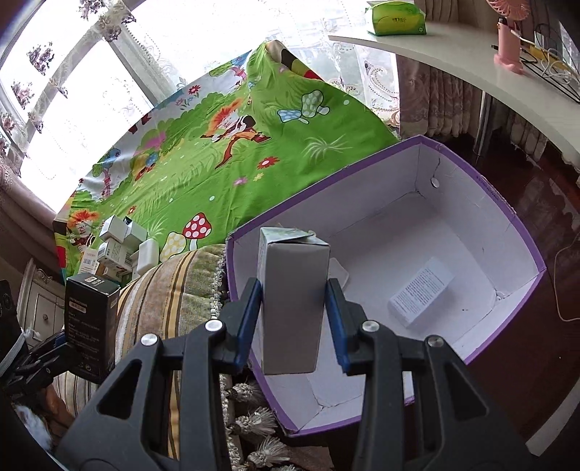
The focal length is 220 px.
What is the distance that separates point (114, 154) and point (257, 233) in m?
0.74

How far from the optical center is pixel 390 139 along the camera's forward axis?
281mm

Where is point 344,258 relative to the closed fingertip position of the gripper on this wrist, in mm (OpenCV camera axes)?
(74, 13, 191)

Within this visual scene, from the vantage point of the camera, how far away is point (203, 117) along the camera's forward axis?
21.66 inches

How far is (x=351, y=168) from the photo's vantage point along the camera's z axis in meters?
0.26

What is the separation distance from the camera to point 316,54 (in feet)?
1.96

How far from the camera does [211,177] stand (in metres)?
0.38

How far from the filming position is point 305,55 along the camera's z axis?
597 mm

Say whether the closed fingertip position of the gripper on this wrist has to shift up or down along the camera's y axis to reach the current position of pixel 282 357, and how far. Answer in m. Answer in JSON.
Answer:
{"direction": "down", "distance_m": 0.041}

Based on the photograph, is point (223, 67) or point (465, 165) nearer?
point (465, 165)

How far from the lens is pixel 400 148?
0.26 metres

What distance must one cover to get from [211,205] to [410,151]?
0.30 metres

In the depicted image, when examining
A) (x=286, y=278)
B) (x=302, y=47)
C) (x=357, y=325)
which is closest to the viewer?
(x=357, y=325)

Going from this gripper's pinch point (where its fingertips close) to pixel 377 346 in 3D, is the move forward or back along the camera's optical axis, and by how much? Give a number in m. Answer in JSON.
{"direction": "back", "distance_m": 0.062}

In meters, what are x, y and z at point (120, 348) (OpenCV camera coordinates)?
(-0.159, 0.113, 0.135)

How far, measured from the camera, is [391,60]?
67.9 cm

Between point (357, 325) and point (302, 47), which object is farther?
point (302, 47)

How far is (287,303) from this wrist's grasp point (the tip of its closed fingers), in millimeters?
17

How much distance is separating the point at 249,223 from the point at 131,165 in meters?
0.62

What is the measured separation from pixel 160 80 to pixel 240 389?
33.80 inches

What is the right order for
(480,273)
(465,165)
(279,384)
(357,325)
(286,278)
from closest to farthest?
(357,325)
(286,278)
(279,384)
(465,165)
(480,273)

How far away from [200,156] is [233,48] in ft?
1.43

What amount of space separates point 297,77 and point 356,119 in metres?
0.14

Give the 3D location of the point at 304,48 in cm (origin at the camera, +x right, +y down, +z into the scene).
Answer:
(3.7, -59.1, 57.4)

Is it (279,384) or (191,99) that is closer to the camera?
(279,384)

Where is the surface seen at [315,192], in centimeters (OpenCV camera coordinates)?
(2.7, -4.0, 27.0)

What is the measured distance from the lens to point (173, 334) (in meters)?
0.15
